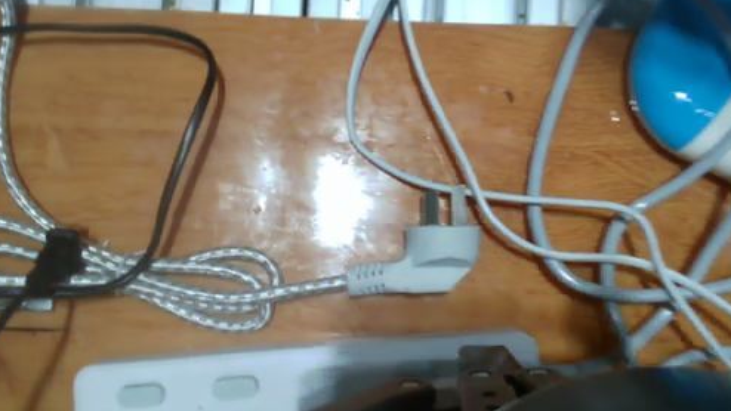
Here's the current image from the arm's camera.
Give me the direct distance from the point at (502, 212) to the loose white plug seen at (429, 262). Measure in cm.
Roughly 5.6 cm.
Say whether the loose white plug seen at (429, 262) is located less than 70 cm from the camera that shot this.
Yes
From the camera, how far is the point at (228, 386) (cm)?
Its depth is about 30.6 cm.
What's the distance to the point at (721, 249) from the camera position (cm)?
Roughly 32.8 cm.
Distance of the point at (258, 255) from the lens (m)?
It's about 0.334 m away.
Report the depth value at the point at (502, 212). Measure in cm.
Around 34.5 cm.
